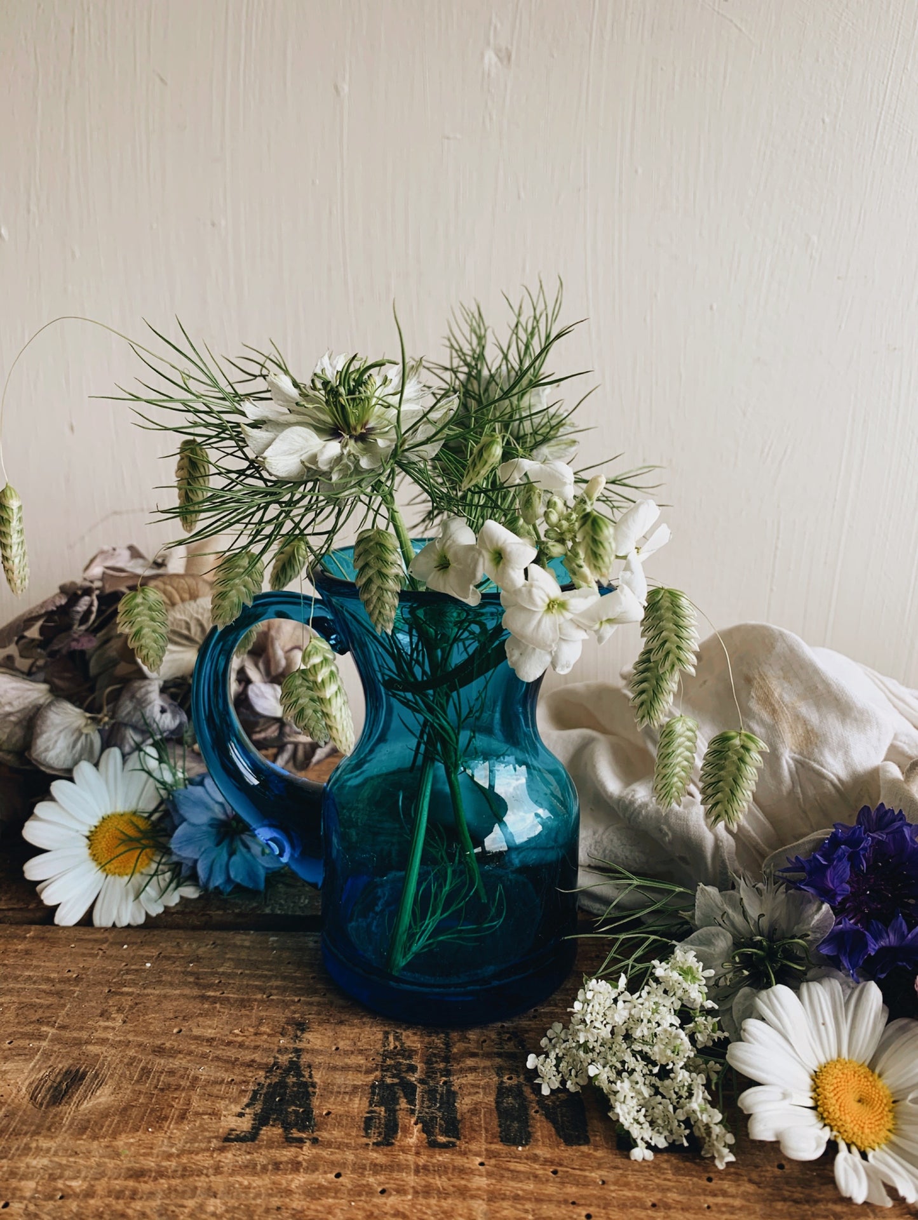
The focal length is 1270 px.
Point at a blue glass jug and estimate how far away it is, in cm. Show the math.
Location: (417, 808)
Edge pixels: (314, 573), (508, 1013)
Apparent size = √((508 - 314)² + (1013 - 573)²) = 481 px
True size ≈ 11.1 cm
Depth = focal length × true size / apparent size = 1270 × 11.1 / 481 = 29.3 cm
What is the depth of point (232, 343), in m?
0.411
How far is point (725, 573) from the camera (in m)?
0.426
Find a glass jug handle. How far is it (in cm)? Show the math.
Location: (236, 754)
Edge pixels: (243, 610), (295, 871)
Apparent size = √((295 - 243)² + (871 - 610)²) = 266 px
True size ≈ 6.6 cm
Depth = focal length × true size / apparent size = 1270 × 6.6 / 266 = 31.5 cm
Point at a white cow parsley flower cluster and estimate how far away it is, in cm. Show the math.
Location: (646, 1055)
Edge pixels: (590, 980), (722, 1168)
Apparent size = √((722 - 590)² + (1168 - 980)²) = 230 px
True size ≈ 4.9 cm
Depth = focal length × true size / apparent size = 1270 × 4.9 / 230 = 27.1 cm
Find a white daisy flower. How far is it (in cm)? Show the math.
Location: (103, 847)
Edge pixels: (84, 761), (121, 926)
Apparent size = √((121 - 84)² + (926 - 761)²) = 169 px
True size ≈ 4.6 cm
Depth = focal length × true size / apparent size = 1270 × 4.6 / 169 = 34.6 cm
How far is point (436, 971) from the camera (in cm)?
29.1
